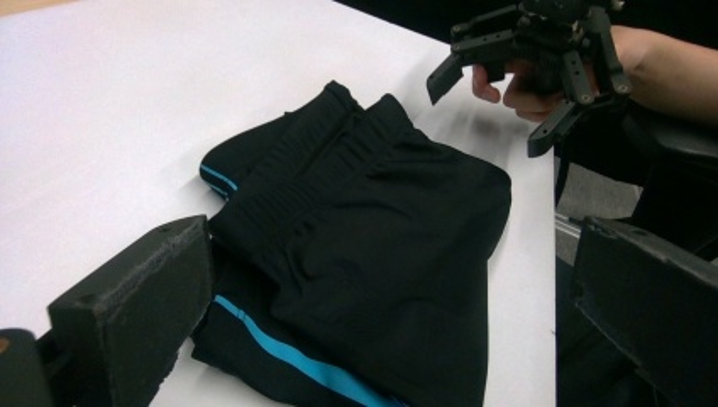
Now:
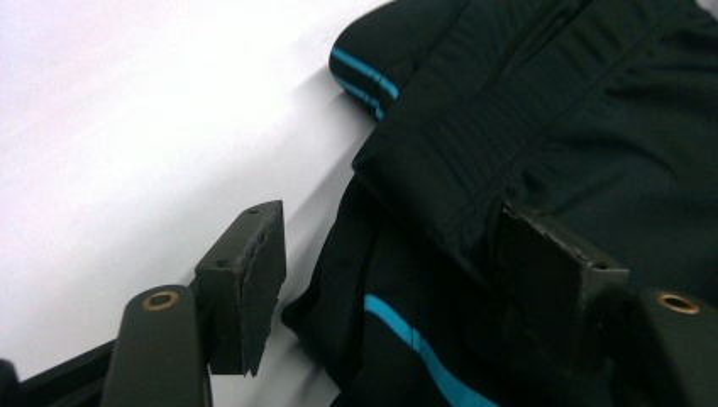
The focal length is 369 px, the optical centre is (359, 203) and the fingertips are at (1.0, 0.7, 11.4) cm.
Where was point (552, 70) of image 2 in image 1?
[332, 167]
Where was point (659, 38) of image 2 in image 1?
[392, 146]
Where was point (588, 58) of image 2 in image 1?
[354, 159]
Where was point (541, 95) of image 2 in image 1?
[323, 182]
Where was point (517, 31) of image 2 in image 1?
[316, 145]
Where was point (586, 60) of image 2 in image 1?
[353, 160]
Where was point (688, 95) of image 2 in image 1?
[414, 174]
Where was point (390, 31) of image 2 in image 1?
[234, 152]
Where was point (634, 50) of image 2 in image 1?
[379, 153]
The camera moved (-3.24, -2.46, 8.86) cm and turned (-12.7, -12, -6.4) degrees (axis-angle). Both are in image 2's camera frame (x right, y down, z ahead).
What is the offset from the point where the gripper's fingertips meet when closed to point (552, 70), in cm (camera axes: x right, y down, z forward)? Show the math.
In image 1: (332, 167)
Lens distortion: small
Without the rotation = (332, 167) rotated by (12.7, 12, 6.4) degrees = (420, 82)
Shift in x = 420 - 552 = -132 px
Pixels from centre = 420 - 359 = 61 px
Depth = (focal length * move right - pixels from centre * move ahead) / shift = (369 * (-3.24) - 61 * 8.86) / (-132) = (-1195.56 - 540.46) / (-132) = -1736.02 / (-132) = 13.2 cm
Right of the camera = (x - centre x) * depth / focal length = (552 - 359) * 13.2 / 369 = 6.9 cm
Down from the camera = (y - centre y) * depth / focal length = (70 - 203) * 13.2 / 369 = -4.8 cm
From the fingertips = (right, down, depth) - fingertips = (6.9, -4.8, 13.2) - (1.0, 0.7, 11.4) = (5.9, -5.5, 1.8) cm
If I closed now, would that point be between the fingertips? no
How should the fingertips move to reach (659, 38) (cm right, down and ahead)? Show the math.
In image 1: (392, 146)
Lens distortion: small
Without the rotation = (392, 146) rotated by (12.7, 12, 6.4) degrees = (489, 62)
Shift in x = 489 - 659 = -170 px
Pixels from centre = 489 - 359 = 130 px
Depth = (focal length * move right - pixels from centre * move ahead) / shift = (369 * (-3.24) - 130 * 8.86) / (-170) = (-1195.56 - 1151.8) / (-170) = -2347.36 / (-170) = 13.8 cm
Right of the camera ~ 11.4 cm
Down from the camera ~ -6.3 cm
From the fingertips = (right, down, depth) - fingertips = (11.4, -6.3, 13.8) - (1.0, 0.7, 11.4) = (10.4, -7.0, 2.4) cm
If I closed now, would that point be between the fingertips? no
